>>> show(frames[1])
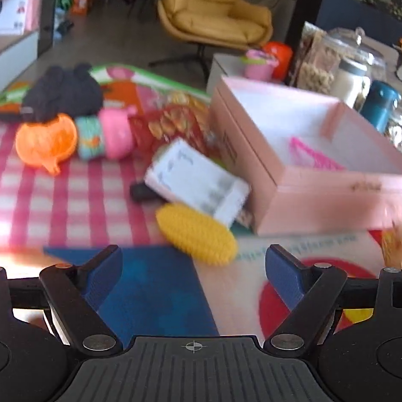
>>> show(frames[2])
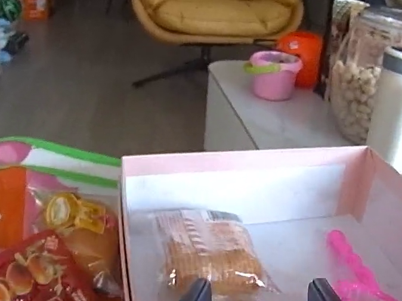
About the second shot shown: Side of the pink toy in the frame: right.
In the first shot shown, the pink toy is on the left.
